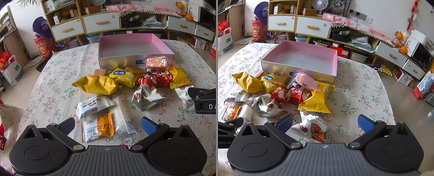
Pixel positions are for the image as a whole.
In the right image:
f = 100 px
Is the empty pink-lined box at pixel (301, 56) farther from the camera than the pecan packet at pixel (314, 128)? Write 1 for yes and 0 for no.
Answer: 1
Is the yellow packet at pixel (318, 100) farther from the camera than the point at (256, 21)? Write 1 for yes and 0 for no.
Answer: 0
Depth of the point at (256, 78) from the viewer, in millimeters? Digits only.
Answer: 237
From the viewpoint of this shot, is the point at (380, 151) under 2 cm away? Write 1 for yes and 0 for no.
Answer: 0
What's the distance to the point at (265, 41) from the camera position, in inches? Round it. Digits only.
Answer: 41
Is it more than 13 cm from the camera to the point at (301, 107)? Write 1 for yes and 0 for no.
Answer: 1
